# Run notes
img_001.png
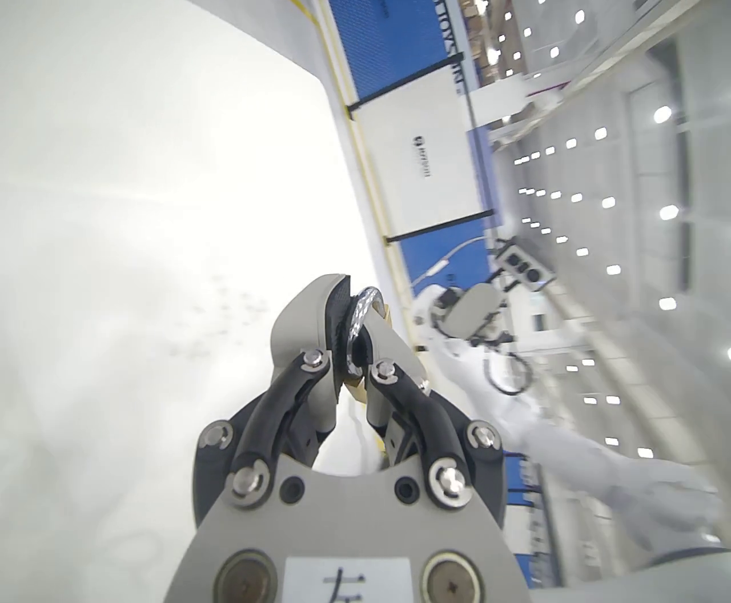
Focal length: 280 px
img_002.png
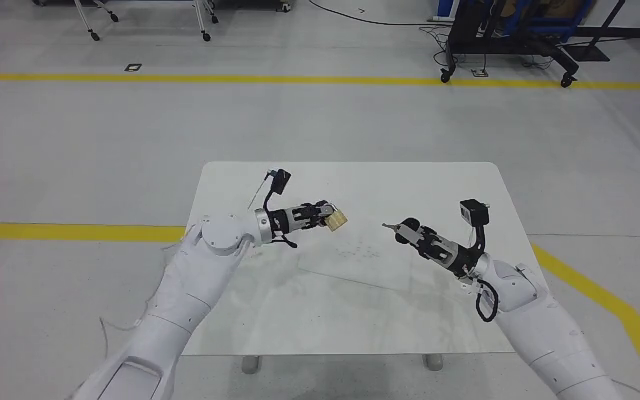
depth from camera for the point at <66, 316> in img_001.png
6.2 in
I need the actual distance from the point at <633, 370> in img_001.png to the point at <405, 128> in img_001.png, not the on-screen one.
204.9 in
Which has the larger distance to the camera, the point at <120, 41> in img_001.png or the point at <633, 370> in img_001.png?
the point at <633, 370> in img_001.png
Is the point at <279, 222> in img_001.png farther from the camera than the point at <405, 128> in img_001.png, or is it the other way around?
the point at <405, 128> in img_001.png
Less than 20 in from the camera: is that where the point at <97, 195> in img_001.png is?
yep
